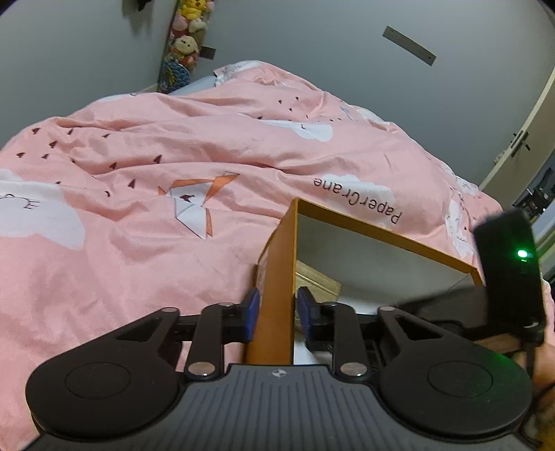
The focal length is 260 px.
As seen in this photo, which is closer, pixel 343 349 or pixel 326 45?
pixel 343 349

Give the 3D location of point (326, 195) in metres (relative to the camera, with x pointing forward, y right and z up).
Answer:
(0.420, 0.079, 0.061)

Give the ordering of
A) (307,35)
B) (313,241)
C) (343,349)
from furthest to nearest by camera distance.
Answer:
(307,35) > (313,241) > (343,349)

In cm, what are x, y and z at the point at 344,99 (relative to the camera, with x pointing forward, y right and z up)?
(165.9, 47.4, 96.2)

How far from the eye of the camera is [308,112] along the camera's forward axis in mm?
675

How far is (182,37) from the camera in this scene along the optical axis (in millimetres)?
1318

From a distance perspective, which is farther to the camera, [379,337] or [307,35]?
[307,35]

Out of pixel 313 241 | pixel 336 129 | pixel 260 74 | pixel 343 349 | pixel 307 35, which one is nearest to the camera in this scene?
pixel 343 349

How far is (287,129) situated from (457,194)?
51.4cm

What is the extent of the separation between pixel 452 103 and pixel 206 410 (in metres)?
2.19

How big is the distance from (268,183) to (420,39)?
1.84 metres

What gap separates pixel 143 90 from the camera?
1.45 metres

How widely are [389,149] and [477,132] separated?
1804 millimetres

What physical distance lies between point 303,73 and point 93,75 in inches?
53.86

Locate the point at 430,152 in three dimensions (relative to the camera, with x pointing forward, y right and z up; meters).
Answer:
(1.756, 1.220, 0.642)

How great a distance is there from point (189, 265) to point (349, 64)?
5.952ft

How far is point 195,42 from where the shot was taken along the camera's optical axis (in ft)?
4.52

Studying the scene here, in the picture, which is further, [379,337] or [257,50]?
[257,50]

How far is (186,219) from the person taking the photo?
0.28 meters

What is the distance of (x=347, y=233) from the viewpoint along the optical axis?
0.883 feet

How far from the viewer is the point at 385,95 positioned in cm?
157.5

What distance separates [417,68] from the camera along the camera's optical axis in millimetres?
1378

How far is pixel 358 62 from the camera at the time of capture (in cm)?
145.8
